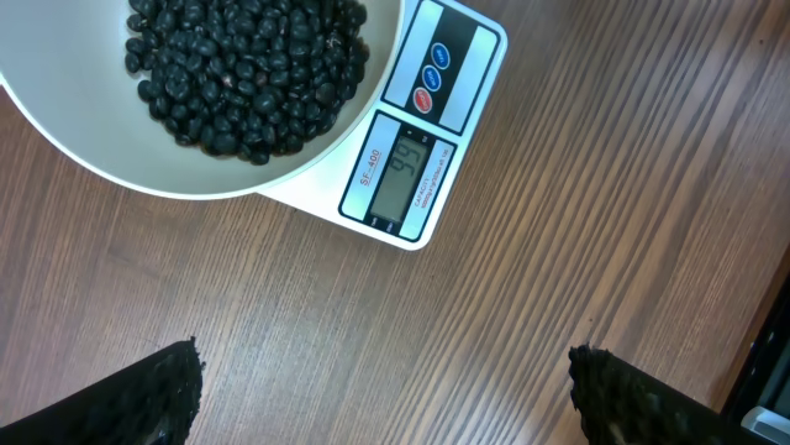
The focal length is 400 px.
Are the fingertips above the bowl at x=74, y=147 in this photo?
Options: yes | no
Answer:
no
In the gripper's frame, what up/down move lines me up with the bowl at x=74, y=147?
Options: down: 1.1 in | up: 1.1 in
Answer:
up: 1.1 in
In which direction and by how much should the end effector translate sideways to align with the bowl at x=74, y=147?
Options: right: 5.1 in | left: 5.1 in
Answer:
left: 5.1 in
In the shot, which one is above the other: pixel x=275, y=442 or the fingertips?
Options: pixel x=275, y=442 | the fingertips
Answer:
the fingertips
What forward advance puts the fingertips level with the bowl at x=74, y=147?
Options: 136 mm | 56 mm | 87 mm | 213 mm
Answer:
87 mm
